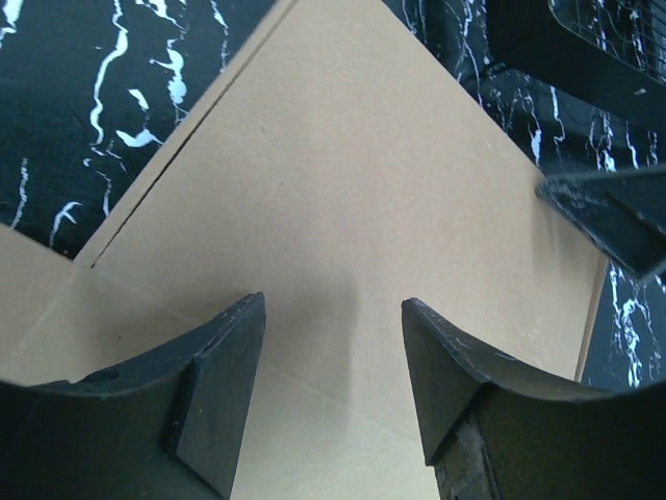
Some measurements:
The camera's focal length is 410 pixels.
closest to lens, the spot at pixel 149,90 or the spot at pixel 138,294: the spot at pixel 138,294
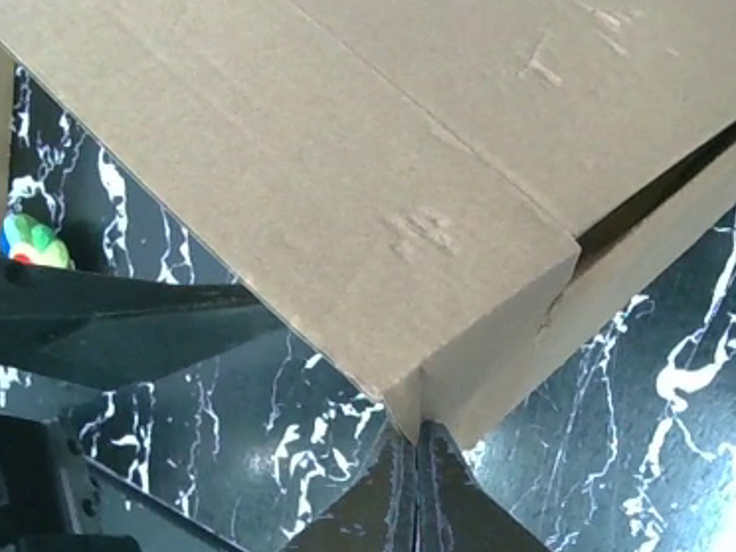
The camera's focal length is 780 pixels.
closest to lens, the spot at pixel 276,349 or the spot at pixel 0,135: the spot at pixel 276,349
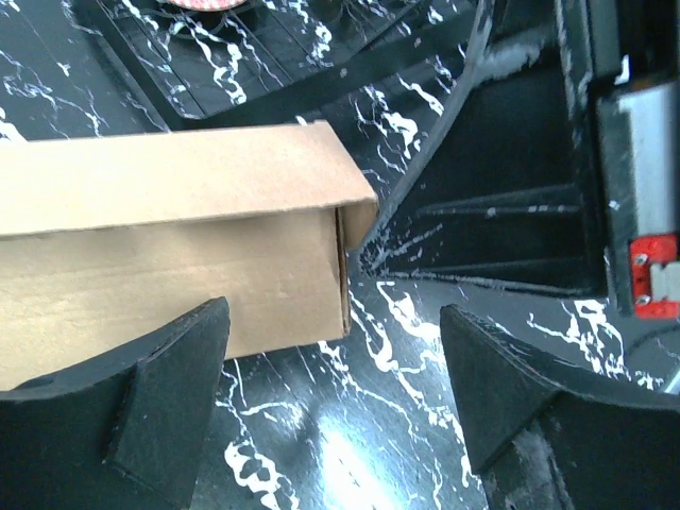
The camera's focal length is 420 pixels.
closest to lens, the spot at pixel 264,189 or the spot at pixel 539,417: the spot at pixel 539,417
